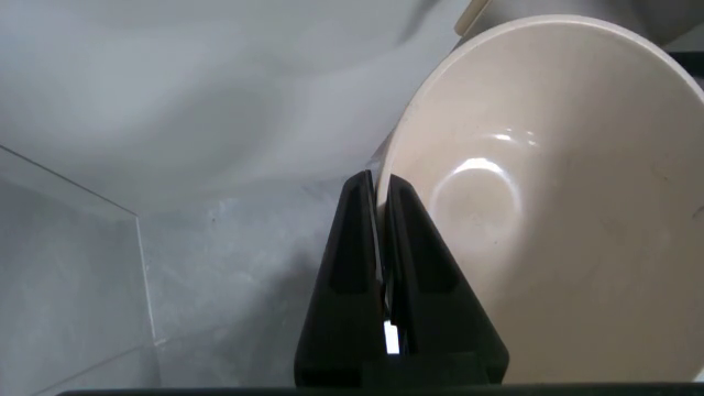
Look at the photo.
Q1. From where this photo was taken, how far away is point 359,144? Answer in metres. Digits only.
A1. 0.510

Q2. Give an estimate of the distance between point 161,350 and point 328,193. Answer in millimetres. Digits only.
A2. 421

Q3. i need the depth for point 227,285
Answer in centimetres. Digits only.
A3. 67.5

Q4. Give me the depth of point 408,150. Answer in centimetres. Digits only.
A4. 13.5

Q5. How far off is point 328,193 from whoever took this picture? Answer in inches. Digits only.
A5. 29.8

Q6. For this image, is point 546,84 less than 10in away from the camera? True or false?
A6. True.

